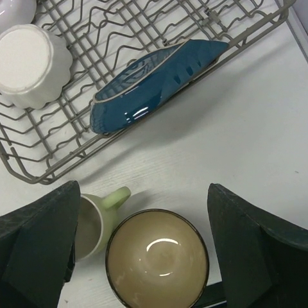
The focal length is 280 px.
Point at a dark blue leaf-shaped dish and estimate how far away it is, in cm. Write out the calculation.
Pixel: (154, 84)
Opposite edges: (90, 124), (208, 40)
Size in pixels = sqrt((208 - 90)**2 + (124 - 40)**2) = 145 px
Real size ~ 18.1 cm
Depth = focal length * real size / size in pixels = 280 * 18.1 / 145 = 35.0 cm
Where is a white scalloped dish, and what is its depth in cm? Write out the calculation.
Pixel: (30, 64)
Opposite edges: (7, 99), (50, 32)
Size in pixels = sqrt((50 - 7)**2 + (99 - 32)**2) = 80 px
Real size ~ 12.6 cm
Depth = focal length * real size / size in pixels = 280 * 12.6 / 80 = 44.1 cm
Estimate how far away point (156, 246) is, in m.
0.397
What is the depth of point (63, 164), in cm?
40.9
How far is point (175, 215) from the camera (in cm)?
34.7
